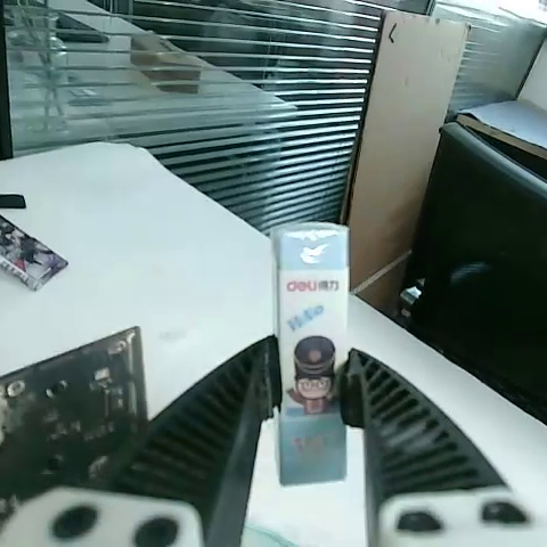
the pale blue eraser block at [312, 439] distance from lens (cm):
13.7
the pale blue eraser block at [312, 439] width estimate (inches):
0.7
